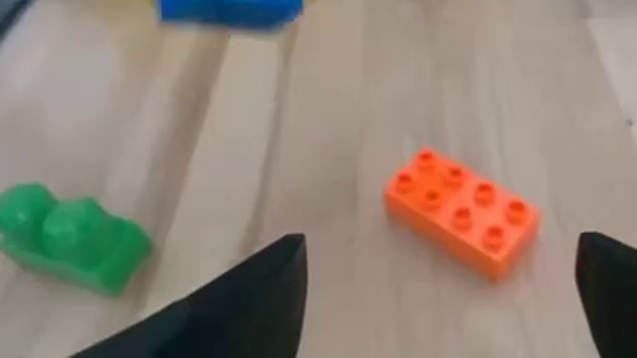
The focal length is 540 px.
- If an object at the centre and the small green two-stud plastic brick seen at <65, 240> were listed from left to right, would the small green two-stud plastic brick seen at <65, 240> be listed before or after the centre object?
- before
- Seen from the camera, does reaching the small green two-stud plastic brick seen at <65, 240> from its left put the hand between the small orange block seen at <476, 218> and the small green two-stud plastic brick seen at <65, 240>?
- no
